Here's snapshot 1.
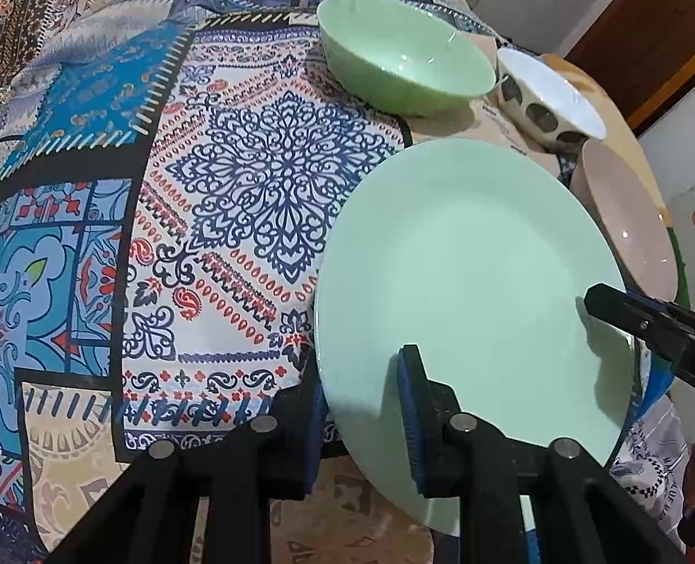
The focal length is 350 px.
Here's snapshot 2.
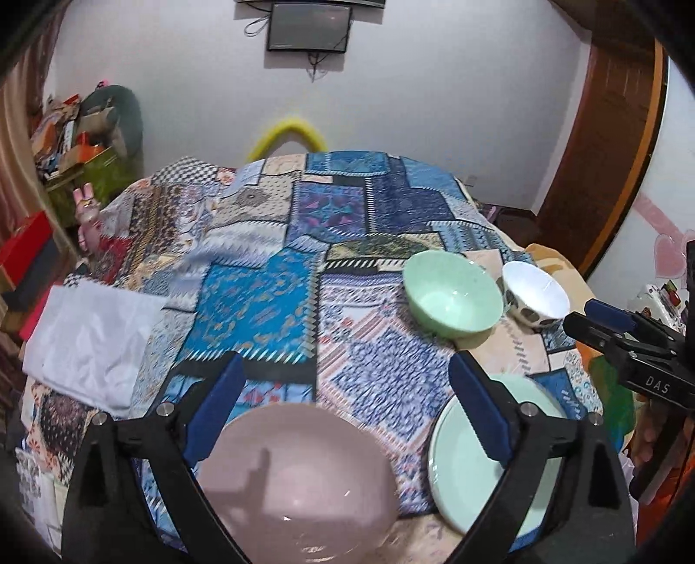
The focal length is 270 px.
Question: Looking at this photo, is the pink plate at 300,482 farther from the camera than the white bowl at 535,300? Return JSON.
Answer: {"result": false}

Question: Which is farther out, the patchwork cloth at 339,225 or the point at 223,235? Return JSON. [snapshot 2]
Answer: {"result": "patchwork cloth at 339,225"}

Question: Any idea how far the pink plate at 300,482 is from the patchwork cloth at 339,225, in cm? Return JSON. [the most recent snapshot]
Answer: {"result_cm": 50.3}

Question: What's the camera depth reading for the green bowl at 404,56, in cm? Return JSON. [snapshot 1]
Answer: {"result_cm": 25.6}

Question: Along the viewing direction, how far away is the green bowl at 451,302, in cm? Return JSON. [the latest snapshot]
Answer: {"result_cm": 37.2}

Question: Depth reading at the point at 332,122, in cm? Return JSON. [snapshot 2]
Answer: {"result_cm": 130.7}

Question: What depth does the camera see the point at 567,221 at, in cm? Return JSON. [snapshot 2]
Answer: {"result_cm": 159.0}

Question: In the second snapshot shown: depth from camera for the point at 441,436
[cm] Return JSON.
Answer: {"result_cm": 20.9}

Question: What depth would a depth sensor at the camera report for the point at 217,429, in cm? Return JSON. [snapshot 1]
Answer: {"result_cm": 14.0}

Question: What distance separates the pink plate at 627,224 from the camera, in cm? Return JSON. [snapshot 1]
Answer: {"result_cm": 25.7}

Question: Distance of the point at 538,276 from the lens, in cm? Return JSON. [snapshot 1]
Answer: {"result_cm": 16.0}

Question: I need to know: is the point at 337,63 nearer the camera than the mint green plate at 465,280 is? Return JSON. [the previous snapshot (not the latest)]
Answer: {"result": false}

